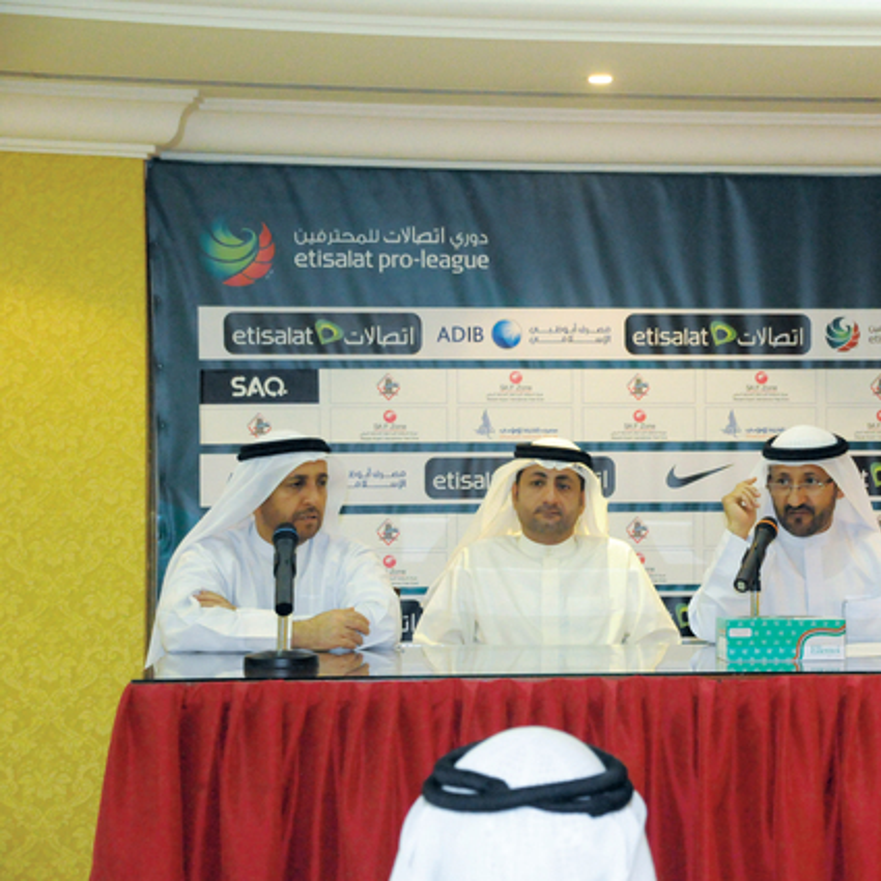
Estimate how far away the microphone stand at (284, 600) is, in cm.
431.9
